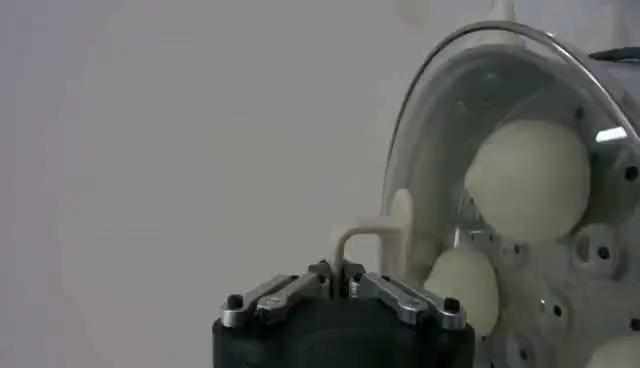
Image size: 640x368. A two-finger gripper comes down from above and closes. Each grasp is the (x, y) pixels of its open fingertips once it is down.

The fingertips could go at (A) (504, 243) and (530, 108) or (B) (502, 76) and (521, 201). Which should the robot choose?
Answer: A

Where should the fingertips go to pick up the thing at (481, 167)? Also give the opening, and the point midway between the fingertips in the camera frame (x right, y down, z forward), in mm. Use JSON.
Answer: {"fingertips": [[513, 115], [529, 252]], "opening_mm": 87, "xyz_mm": [129, -2, 207]}

